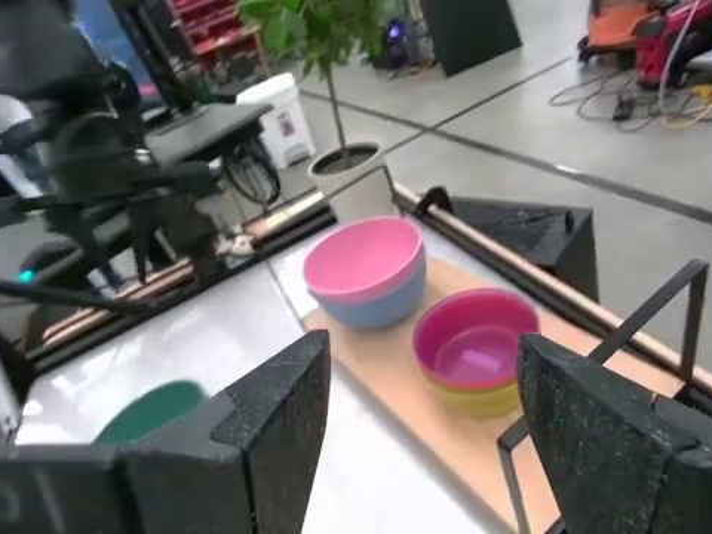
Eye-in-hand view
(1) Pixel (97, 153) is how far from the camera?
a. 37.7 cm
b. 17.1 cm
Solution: a
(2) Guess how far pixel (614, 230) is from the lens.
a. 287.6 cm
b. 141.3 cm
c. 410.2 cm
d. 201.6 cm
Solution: d
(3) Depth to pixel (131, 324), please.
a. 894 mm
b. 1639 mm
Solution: a
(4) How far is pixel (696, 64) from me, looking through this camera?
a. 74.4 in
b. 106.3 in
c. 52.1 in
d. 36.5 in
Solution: b
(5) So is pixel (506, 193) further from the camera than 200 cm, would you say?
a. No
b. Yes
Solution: b
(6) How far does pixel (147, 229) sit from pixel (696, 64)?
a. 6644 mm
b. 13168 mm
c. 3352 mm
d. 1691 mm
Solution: c
